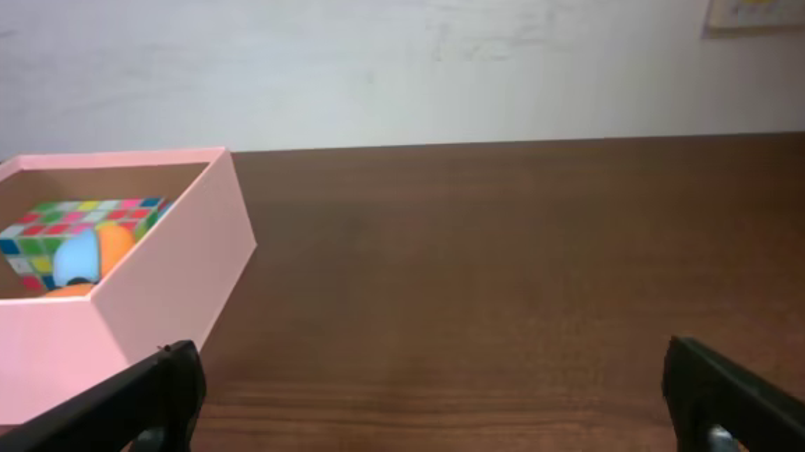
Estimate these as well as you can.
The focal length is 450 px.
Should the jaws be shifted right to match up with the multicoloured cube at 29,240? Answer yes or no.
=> No.
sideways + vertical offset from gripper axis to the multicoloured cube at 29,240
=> Left: 12.4 in / down: 4.2 in.
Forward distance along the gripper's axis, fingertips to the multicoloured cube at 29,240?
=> Roughly 9.4 in.
